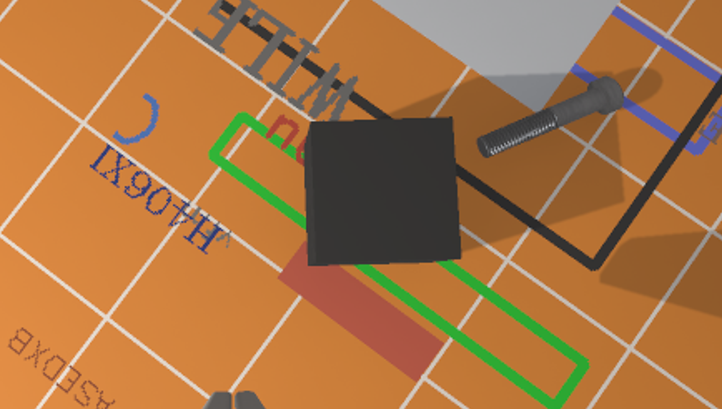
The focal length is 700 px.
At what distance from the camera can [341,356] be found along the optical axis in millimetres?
240

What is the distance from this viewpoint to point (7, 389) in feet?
0.73

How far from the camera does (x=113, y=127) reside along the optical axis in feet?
0.78

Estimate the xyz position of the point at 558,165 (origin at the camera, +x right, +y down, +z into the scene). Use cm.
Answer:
(6.6, -1.3, 25.7)

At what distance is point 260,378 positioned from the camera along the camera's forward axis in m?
0.23

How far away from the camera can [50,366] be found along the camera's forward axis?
22.6 cm

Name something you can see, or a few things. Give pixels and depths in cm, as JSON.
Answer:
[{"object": "cube", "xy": [381, 192], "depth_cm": 20.6}, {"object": "bolt", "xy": [554, 117], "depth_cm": 24.9}]

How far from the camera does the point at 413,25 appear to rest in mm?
256

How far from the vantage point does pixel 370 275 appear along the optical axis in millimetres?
244

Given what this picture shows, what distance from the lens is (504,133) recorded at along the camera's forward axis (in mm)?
246

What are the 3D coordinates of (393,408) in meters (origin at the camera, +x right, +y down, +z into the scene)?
(0.010, 0.068, 0.240)
